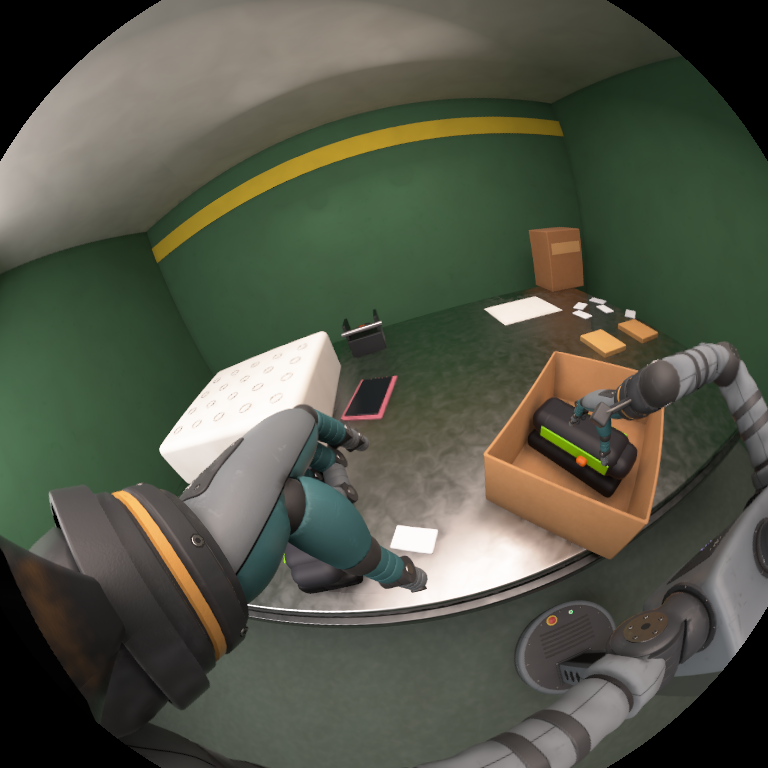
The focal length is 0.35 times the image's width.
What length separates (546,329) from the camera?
4.604 feet

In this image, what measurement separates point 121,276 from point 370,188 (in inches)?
102.04

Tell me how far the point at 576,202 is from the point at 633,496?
10.376 ft

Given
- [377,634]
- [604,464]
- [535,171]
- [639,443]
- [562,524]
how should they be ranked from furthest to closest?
1. [535,171]
2. [377,634]
3. [639,443]
4. [562,524]
5. [604,464]

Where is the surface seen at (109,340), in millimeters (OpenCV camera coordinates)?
(-2392, -379, 1425)

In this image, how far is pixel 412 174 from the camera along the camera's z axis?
1.93 m

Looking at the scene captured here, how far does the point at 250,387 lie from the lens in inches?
47.83

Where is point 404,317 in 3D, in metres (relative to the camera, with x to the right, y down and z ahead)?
(0.211, -0.683, 2.686)

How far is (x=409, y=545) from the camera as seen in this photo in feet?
2.17

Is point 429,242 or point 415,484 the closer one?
point 415,484

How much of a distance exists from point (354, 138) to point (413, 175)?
2.183 ft

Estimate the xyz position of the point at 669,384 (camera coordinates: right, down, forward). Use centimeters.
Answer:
(34.3, 0.1, 18.9)

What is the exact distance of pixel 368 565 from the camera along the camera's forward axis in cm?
10.0

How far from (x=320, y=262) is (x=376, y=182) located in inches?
37.11

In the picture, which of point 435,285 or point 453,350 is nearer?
point 453,350

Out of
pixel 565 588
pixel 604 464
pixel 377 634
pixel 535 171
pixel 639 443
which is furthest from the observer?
pixel 535 171

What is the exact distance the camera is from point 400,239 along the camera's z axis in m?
2.27

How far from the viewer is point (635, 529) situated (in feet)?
1.03

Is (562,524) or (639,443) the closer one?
(562,524)

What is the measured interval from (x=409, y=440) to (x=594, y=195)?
310.7 centimetres

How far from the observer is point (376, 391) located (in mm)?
1363

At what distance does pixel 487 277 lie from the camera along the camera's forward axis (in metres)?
2.48

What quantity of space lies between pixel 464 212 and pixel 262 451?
2761 millimetres
